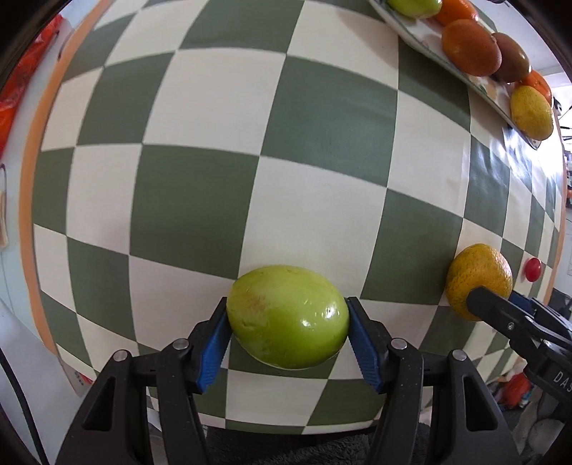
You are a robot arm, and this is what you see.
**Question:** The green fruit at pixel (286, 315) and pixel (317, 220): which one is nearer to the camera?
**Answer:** The green fruit at pixel (286, 315)

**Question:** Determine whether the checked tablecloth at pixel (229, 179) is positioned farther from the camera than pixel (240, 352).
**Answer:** No

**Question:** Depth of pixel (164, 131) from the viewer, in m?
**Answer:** Approx. 0.090 m

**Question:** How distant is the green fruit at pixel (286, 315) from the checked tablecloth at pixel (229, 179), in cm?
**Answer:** Approx. 6.8 cm

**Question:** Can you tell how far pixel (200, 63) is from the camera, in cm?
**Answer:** Approx. 8.1 cm

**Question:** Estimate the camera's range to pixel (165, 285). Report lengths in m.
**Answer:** Approx. 0.111 m

